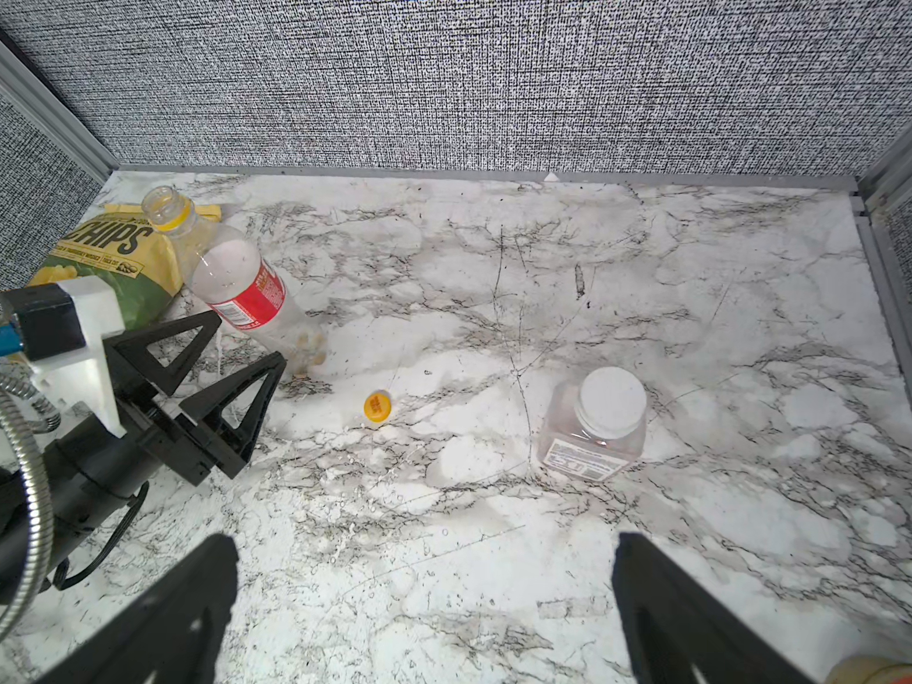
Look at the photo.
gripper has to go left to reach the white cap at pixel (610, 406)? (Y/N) N
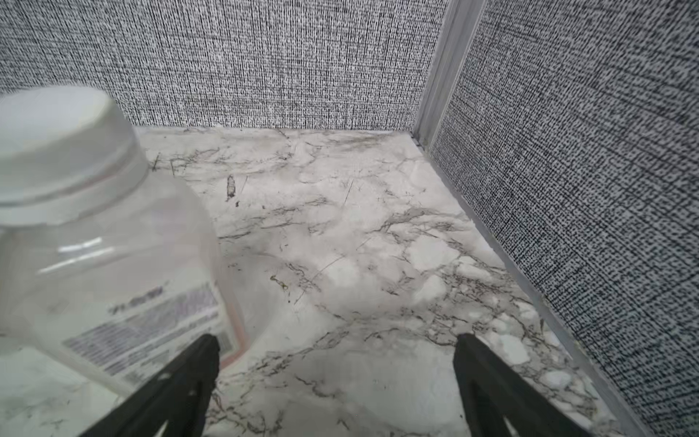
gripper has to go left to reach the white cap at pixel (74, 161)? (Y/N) Y
